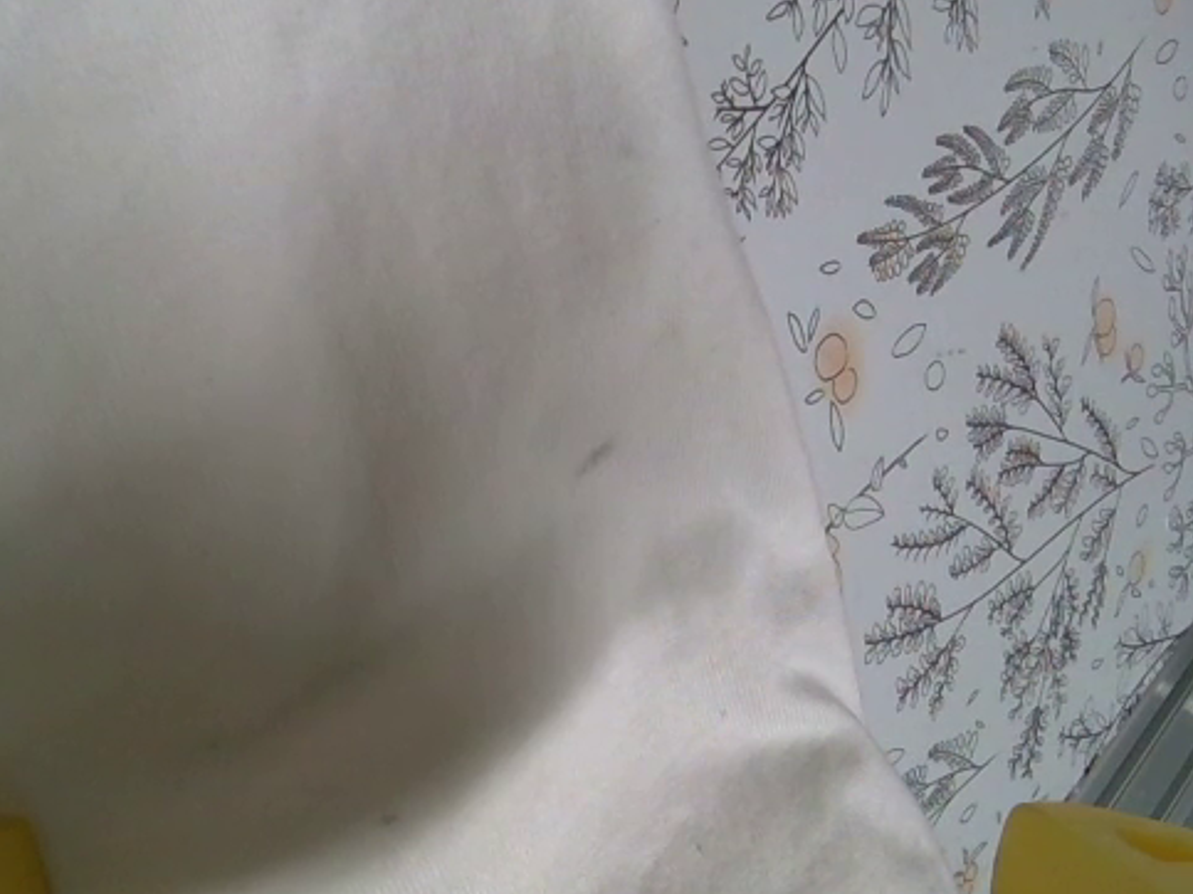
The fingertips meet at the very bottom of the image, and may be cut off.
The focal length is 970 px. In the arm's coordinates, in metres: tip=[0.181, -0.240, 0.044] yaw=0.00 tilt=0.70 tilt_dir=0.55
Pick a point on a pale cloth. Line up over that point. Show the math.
Pale cloth: at (317, 453)
Spot straight below the gripper: (376, 765)
Gap right in the picture ≈ -0.006 m
Gap up in the picture ≈ 0.039 m
Picture right, in the arm's axes = (cos(yaw), sin(yaw)) = (cos(0.00), sin(0.00)) = (1.000, 0.000)
Picture up, in the arm's axes = (-sin(yaw), cos(yaw)) = (0.000, 1.000)
Move = gap right · picture right + gap up · picture up = -0.006 · (1.000, 0.000) + 0.039 · (0.000, 1.000) = (-0.006, 0.039) m
Goal = tip + move = (0.181, -0.240) + (-0.006, 0.039) = (0.175, -0.201) m
Length of the move = √((-0.006)² + 0.039²) = 0.039 m
Lined up to begin with (within 0.02 m)? 0.039 ≥ 0.02, so no
